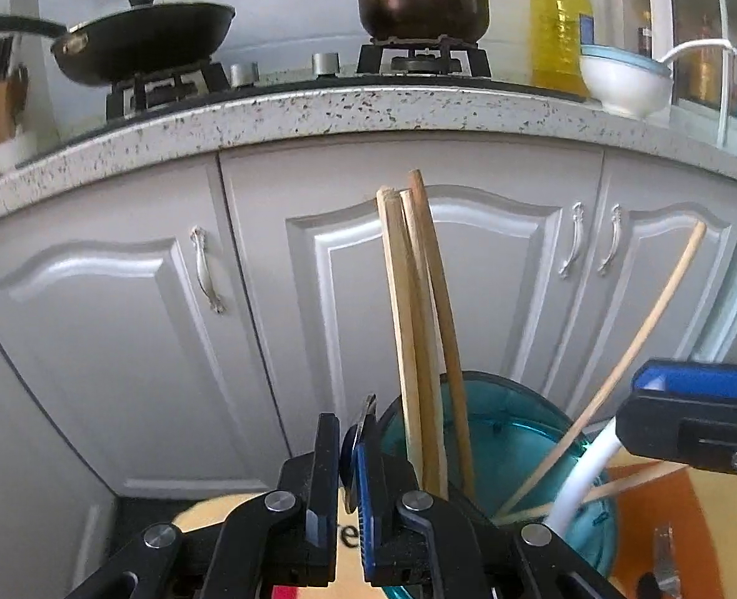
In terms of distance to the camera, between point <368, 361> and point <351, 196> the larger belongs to point <368, 361>.
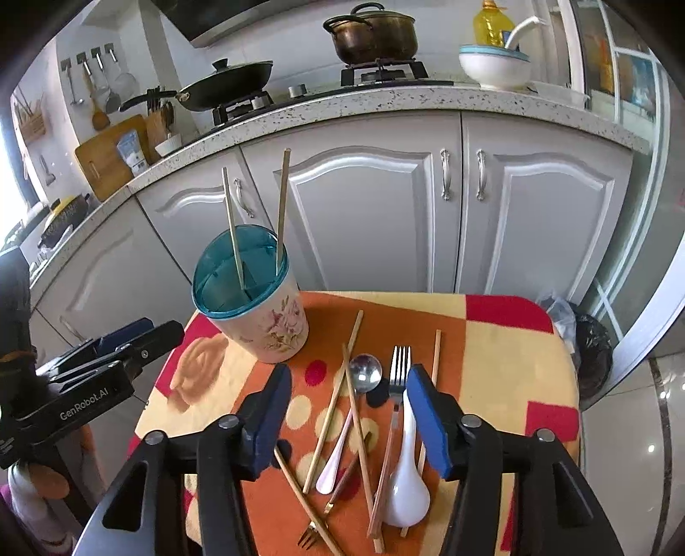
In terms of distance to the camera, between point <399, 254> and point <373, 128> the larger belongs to point <399, 254>.
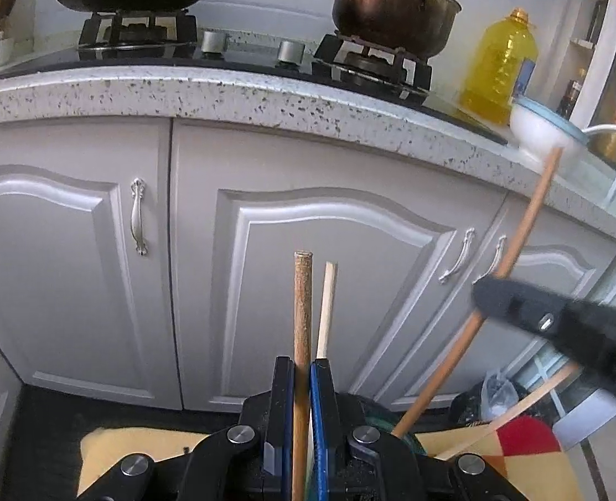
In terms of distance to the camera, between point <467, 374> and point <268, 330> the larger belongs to point <467, 374>.
